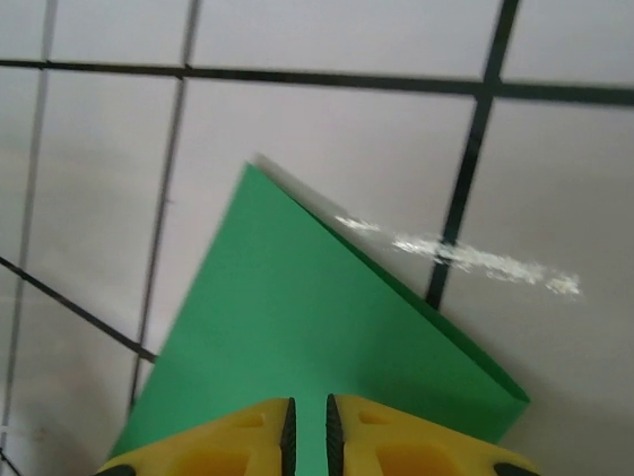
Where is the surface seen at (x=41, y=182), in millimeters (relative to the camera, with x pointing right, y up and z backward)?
(-129, 26, -204)

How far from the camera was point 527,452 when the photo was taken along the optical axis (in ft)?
0.297

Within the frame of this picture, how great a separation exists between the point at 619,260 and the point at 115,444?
17.8cm

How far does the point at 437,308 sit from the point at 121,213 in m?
0.125

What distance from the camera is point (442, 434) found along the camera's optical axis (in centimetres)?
7.0

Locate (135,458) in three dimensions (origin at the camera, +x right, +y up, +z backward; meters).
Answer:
(-0.027, -0.033, -0.063)

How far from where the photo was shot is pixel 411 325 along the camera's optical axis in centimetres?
10.5

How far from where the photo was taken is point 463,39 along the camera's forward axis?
0.100 meters

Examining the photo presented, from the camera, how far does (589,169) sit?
0.086 metres

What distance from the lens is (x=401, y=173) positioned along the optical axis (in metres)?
0.107

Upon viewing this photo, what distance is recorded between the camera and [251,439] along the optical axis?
0.069 m

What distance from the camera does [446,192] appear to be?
0.101m

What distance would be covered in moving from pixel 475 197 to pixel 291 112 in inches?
2.20

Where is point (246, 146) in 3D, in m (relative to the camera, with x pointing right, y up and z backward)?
(-0.021, 0.027, -0.134)

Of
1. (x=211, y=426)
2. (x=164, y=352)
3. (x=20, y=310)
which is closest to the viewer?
(x=211, y=426)

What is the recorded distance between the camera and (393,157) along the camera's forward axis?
0.108m

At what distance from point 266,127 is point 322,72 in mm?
22

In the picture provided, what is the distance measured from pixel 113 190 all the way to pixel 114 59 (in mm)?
51

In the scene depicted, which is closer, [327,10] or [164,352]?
[327,10]

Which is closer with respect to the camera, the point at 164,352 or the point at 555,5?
the point at 555,5

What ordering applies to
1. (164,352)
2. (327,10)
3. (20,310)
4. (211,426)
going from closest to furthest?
(211,426) < (327,10) < (164,352) < (20,310)

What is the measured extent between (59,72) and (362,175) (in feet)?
0.530

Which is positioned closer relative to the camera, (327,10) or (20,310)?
(327,10)
